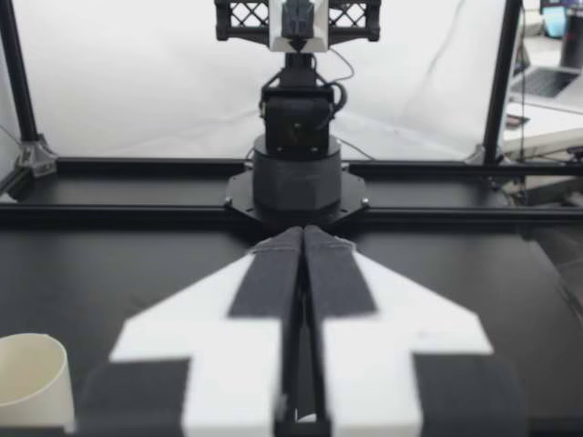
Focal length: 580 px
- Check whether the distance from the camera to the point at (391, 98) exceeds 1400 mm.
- no
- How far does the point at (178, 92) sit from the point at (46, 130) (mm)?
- Around 198 mm, point to point.
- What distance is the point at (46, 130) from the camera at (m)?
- The depth is 0.848 m.
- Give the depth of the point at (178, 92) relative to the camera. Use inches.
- Maybe 34.5 in.
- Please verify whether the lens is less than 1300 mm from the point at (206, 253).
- yes
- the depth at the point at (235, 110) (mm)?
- Depth: 911 mm.
